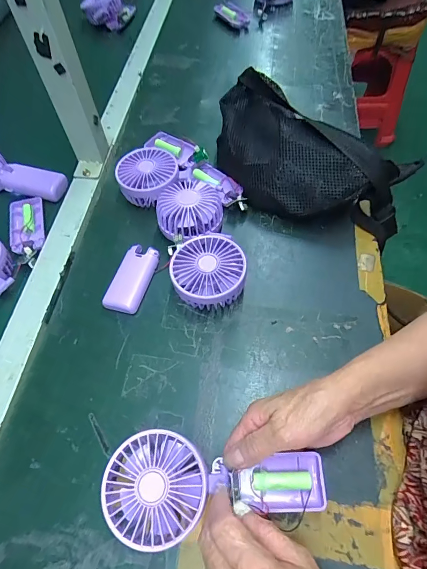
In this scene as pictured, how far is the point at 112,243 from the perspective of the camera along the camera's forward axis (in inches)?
18.57

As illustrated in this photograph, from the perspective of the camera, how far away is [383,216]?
0.461 meters

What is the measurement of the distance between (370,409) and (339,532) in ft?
0.353

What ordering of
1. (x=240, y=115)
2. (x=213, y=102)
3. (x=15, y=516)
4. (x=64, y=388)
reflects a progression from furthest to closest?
1. (x=213, y=102)
2. (x=240, y=115)
3. (x=64, y=388)
4. (x=15, y=516)

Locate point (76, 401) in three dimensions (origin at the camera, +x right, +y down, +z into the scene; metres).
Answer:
(-0.145, 0.125, 0.355)

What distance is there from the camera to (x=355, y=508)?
0.289m

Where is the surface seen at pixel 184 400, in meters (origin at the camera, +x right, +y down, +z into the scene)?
(-0.030, 0.122, 0.350)

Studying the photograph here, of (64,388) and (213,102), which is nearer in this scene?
(64,388)

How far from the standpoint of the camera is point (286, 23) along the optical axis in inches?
31.01

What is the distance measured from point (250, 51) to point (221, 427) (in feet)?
2.374

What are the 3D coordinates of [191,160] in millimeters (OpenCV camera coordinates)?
(-33, -188, 531)

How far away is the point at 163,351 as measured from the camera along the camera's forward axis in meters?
0.381

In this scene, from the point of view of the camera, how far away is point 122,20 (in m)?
0.800

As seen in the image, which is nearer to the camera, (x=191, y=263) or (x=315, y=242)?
(x=191, y=263)

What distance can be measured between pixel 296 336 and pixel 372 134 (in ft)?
5.600

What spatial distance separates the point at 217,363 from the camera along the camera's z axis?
1.210ft

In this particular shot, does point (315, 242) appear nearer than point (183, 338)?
No

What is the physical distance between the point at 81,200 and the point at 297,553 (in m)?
0.494

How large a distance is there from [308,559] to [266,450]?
0.074 m

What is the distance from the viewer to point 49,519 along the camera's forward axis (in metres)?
0.299

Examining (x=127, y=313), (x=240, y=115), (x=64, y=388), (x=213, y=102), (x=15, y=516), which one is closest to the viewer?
(x=15, y=516)

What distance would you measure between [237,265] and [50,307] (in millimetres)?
232

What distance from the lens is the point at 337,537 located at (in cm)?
27.9
